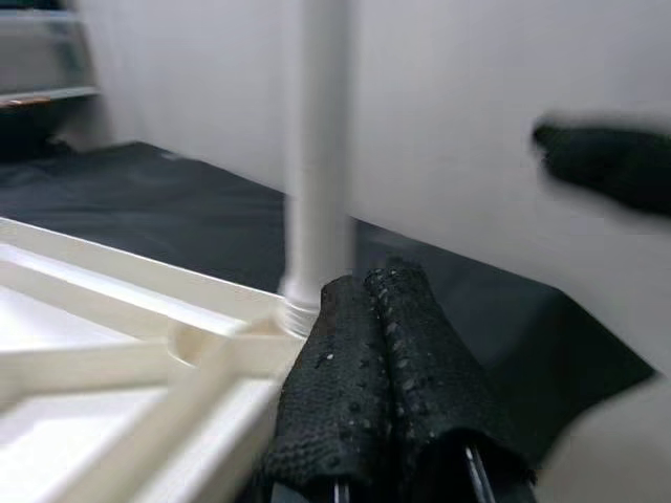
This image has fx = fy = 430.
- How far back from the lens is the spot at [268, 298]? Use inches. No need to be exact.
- 13 inches
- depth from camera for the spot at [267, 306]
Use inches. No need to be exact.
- 14 inches
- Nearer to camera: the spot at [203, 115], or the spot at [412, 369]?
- the spot at [412, 369]
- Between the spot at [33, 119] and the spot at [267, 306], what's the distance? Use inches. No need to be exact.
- 36 inches
